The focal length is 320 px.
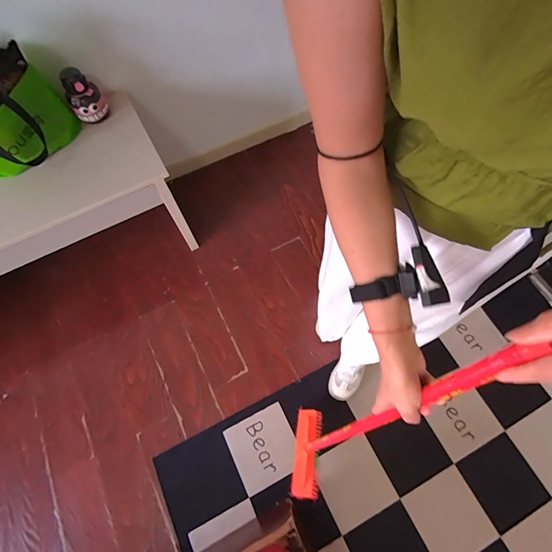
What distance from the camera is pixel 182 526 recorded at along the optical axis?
104.9 centimetres

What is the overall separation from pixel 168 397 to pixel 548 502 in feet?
4.36

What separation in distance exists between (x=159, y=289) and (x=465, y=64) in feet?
4.51

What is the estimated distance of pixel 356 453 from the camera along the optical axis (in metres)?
1.11

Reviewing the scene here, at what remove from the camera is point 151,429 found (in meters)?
1.15

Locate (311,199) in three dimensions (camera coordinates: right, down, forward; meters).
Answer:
(0.160, -0.346, 1.460)

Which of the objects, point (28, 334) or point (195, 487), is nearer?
point (195, 487)

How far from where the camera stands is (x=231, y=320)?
1296 millimetres

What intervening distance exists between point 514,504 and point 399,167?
1274mm

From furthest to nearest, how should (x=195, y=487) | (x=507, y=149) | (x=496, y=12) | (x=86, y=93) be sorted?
(x=195, y=487) > (x=86, y=93) > (x=507, y=149) > (x=496, y=12)

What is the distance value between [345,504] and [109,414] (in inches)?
34.63

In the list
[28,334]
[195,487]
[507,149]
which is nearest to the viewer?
[507,149]

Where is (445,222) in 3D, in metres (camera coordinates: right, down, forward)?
(0.221, -0.069, 0.421)

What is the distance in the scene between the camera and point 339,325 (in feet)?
3.50

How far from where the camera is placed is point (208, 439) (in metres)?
1.14

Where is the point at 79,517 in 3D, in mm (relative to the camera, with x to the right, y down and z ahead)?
(-652, 799, 1069)

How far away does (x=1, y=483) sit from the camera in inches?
43.23

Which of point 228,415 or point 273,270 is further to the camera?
point 273,270

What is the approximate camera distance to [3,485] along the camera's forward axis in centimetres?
109.3

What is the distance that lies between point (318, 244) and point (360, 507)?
96.5 cm

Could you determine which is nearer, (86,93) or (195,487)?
(86,93)

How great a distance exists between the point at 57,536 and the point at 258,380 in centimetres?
80.1

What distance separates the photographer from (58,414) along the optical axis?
3.780 feet
